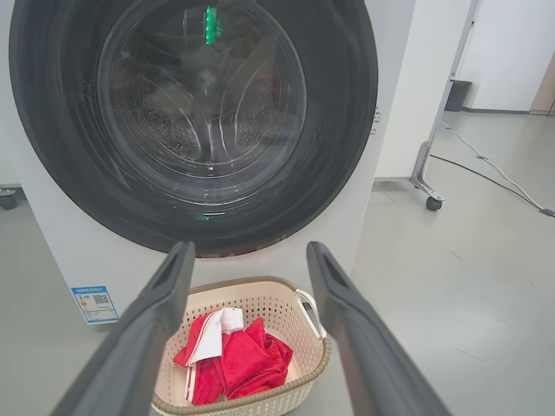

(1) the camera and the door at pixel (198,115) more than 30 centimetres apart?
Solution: Yes.
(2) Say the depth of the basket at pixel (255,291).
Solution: 55.7 centimetres.
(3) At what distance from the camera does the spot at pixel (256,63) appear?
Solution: 41.0 centimetres.
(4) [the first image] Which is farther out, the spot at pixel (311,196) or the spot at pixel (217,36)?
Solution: The spot at pixel (311,196).
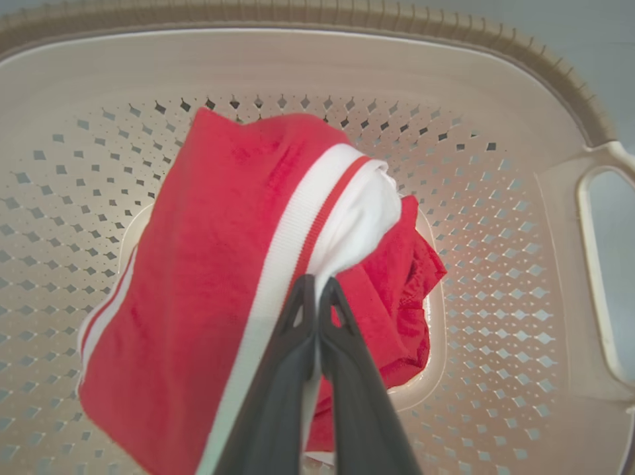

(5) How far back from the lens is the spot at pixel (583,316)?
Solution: 12.0 centimetres.
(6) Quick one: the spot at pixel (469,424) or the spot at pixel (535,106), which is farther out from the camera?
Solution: The spot at pixel (469,424).
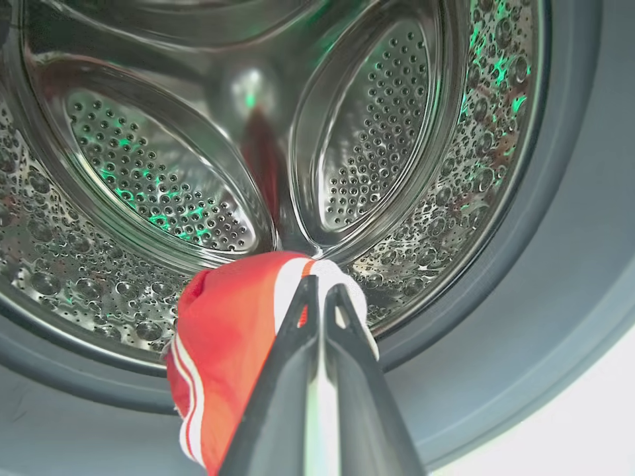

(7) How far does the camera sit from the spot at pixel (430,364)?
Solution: 12.5 centimetres.
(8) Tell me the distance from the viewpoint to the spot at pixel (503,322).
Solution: 11.4 centimetres.
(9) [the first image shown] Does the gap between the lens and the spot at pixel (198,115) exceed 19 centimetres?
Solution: Yes.
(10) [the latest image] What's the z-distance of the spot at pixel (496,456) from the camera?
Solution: 14.0 centimetres.
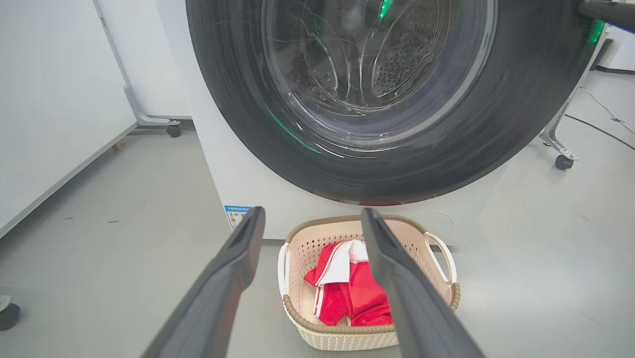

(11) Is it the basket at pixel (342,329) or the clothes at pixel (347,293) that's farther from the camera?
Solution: The clothes.
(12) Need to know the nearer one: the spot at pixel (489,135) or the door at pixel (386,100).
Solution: The spot at pixel (489,135).
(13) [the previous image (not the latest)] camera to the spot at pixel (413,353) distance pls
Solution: 13.1 centimetres.
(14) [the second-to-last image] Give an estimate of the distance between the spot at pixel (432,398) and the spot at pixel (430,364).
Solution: 1.3 centimetres.
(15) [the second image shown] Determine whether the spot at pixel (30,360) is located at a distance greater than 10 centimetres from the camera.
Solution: Yes.
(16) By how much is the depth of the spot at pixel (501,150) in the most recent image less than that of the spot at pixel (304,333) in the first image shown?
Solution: 17.8 centimetres.
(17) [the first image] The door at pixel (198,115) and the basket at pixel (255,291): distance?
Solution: 34.5 centimetres.
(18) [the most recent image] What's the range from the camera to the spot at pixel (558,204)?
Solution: 75.3 centimetres.
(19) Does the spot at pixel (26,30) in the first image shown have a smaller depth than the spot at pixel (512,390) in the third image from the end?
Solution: No.
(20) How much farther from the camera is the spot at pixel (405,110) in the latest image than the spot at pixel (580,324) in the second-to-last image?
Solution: 30.9 centimetres.
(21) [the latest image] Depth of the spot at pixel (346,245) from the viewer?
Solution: 48.5 centimetres.
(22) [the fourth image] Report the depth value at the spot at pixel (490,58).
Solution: 30.7 centimetres.
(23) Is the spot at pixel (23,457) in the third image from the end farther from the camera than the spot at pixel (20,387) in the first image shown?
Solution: No.
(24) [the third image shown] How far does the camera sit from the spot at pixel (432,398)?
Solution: 11.9 centimetres.
